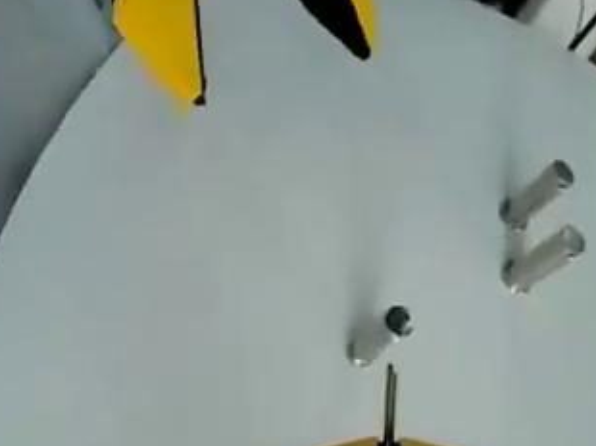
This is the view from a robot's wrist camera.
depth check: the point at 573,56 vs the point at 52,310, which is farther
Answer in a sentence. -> Of the point at 573,56 and the point at 52,310, the camera is farther from the point at 573,56.
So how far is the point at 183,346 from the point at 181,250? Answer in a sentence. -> The Euclidean distance from the point at 183,346 to the point at 181,250 measures 5.7cm.
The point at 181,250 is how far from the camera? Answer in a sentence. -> From where the picture was taken, the point at 181,250 is about 23.6cm away.
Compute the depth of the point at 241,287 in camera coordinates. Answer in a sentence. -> The camera's distance to the point at 241,287 comes out to 23.1cm.
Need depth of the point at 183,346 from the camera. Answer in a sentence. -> The distance from the camera to the point at 183,346 is 20.9cm.
